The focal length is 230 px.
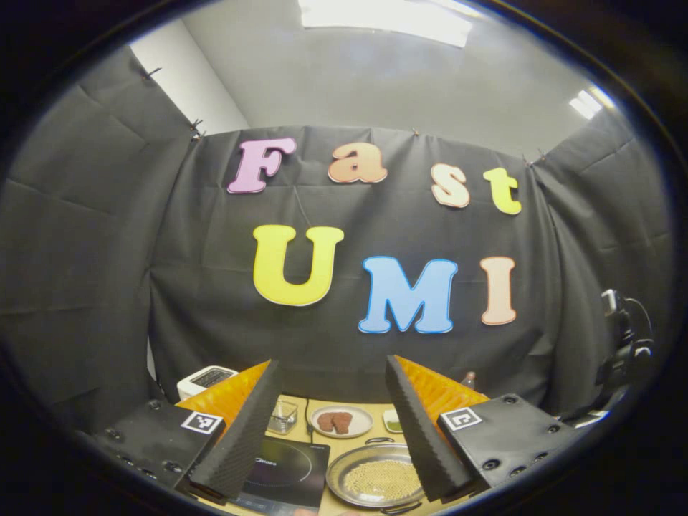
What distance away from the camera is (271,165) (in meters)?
0.926

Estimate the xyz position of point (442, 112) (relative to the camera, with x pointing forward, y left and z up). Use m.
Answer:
(1.702, -1.030, 1.662)

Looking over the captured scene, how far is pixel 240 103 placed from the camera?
5.727 ft

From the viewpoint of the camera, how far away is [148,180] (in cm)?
69.8

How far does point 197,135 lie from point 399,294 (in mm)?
1448

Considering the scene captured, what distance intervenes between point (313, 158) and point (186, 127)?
828 mm

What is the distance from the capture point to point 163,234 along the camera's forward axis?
81.0 cm

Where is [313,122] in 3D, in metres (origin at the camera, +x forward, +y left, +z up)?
(2.115, 0.305, 1.704)

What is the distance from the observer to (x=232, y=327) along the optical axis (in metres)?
0.794

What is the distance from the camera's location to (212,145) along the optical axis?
3.061 ft

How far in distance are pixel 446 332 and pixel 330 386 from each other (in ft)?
1.735

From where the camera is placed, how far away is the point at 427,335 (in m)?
0.809

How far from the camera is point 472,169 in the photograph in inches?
36.96

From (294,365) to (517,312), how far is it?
40.27 inches

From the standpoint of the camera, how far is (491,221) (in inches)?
34.75

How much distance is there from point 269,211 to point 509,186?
1.189m

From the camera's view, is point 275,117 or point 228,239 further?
point 275,117

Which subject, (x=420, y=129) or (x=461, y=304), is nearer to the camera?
(x=461, y=304)

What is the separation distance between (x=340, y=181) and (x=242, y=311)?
718mm

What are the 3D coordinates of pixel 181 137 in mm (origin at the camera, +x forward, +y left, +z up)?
(847, 869, 766)
